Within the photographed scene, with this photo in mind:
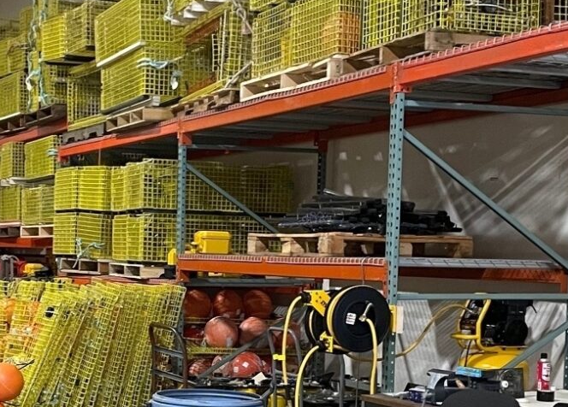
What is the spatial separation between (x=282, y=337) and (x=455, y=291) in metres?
1.50

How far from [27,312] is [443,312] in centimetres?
391

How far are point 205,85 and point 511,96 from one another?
3041 mm

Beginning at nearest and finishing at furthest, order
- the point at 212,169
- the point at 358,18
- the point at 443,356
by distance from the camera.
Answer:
1. the point at 358,18
2. the point at 443,356
3. the point at 212,169

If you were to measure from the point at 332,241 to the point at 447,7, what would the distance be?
181 cm

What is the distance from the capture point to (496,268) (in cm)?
727

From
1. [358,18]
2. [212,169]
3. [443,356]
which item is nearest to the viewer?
[358,18]

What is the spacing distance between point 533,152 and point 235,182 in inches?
133

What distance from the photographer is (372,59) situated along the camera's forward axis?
6.68 metres

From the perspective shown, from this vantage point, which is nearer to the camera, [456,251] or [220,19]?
[456,251]

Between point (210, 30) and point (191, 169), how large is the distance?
1.37 m

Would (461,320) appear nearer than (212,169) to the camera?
Yes

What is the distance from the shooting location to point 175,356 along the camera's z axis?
27.1 feet

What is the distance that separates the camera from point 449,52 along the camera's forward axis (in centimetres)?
585

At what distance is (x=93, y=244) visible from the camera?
1061 centimetres

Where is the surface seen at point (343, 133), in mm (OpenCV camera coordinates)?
(554, -654, 9404)

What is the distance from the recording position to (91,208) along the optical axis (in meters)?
10.6

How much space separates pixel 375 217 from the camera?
7.12 m

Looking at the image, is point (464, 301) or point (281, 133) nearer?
point (464, 301)

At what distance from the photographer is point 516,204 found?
7.57m

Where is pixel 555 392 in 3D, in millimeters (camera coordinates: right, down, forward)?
(1685, 1175, 6283)

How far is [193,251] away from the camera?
9018 millimetres

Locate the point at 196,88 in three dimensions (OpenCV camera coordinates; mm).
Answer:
(-836, -1096, 9447)
